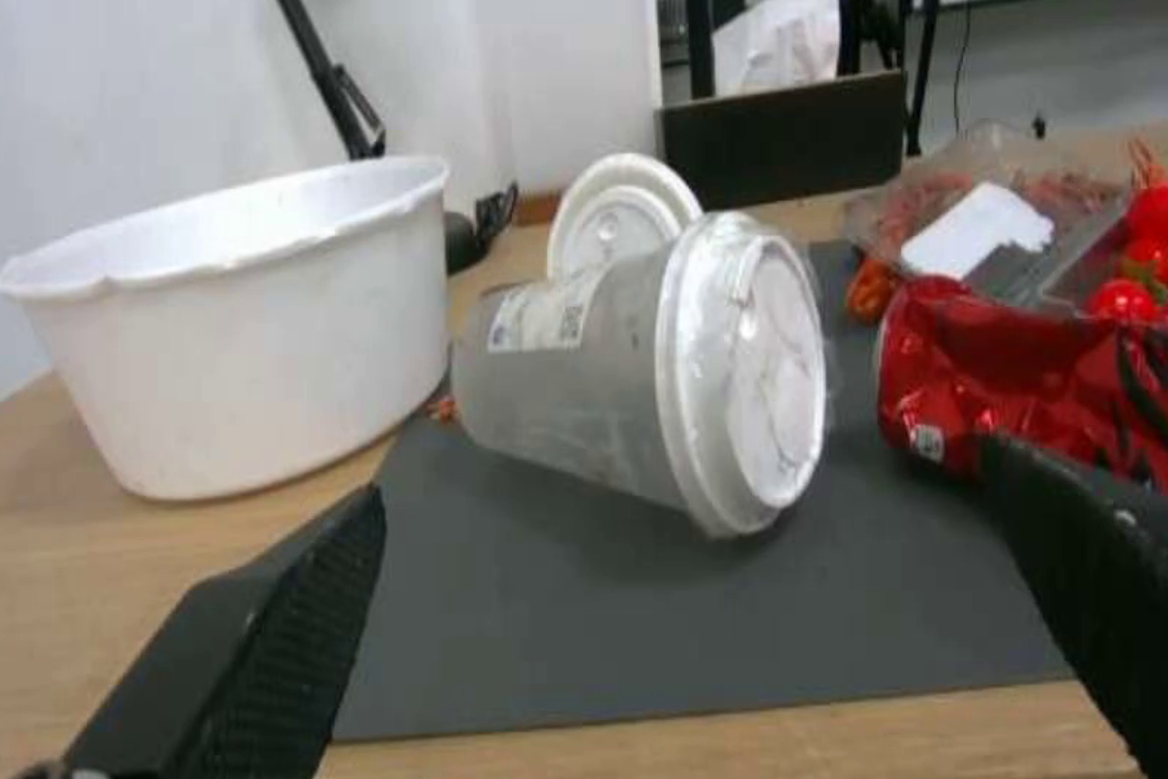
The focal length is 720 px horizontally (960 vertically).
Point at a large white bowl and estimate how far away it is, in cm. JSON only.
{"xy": [242, 334], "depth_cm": 31.2}
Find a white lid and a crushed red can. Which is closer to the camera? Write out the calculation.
White lid: pixel (626, 208), depth: about 35.5 cm
Crushed red can: pixel (1146, 403), depth: about 20.5 cm
Compare the depths: 20.5 < 35.5
Closer: crushed red can
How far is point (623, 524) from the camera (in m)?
0.280
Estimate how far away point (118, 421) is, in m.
0.328
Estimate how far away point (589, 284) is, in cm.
26.7
